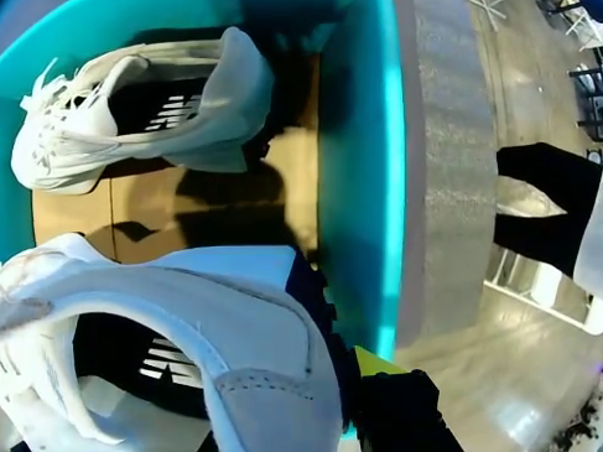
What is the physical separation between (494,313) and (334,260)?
1.706 meters

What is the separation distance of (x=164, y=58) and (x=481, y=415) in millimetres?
2824

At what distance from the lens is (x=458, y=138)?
25.8 centimetres

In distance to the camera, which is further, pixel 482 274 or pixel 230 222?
pixel 482 274

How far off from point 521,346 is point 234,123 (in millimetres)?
2463

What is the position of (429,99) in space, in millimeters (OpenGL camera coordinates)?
(139, 147, -247)

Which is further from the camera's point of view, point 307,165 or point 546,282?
point 546,282

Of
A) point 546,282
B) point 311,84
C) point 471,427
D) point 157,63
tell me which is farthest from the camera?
point 471,427

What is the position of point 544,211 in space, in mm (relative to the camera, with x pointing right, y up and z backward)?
(1680, 152, -1247)

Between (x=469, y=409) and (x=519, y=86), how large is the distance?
2.524 m

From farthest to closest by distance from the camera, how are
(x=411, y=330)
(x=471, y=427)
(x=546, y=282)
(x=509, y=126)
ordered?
(x=471, y=427) > (x=509, y=126) > (x=546, y=282) > (x=411, y=330)

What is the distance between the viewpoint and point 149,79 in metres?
0.159

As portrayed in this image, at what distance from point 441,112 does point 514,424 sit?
388.6cm

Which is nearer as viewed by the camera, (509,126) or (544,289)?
(544,289)

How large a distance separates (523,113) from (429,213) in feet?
5.711

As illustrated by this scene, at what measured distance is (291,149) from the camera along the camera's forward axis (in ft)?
0.753

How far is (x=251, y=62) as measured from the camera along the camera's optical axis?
4.42 inches

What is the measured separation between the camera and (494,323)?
4.239 feet

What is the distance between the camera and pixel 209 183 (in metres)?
0.224

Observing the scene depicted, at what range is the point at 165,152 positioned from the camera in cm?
15.5

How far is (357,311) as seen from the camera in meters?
0.148

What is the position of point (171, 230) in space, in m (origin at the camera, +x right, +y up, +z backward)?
(-0.122, -0.003, -0.224)

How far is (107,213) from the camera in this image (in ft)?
0.692
